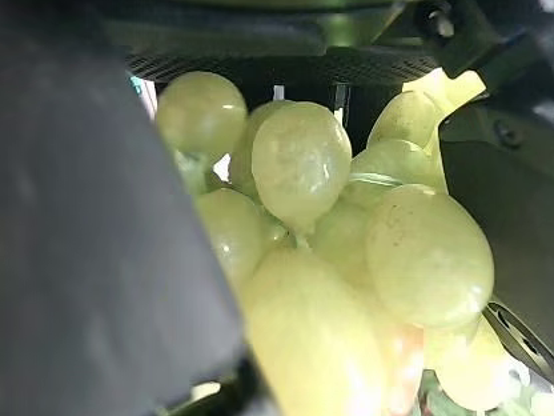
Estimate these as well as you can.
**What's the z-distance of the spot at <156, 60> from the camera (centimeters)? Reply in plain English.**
The distance from the camera to the spot at <156, 60> is 8.2 cm.

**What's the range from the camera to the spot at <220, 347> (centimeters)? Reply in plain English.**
Measured from the camera, the spot at <220, 347> is 7.1 cm away.

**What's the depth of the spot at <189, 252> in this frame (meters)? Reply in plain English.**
Measured from the camera, the spot at <189, 252> is 0.063 m away.

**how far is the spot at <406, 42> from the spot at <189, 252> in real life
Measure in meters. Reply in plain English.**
Measured in 3D, the distance from the spot at <189, 252> to the spot at <406, 42> is 0.052 m.

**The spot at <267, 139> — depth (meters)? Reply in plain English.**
Along the camera's viewing axis, the spot at <267, 139> is 0.090 m out.

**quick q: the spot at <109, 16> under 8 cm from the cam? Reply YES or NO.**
YES

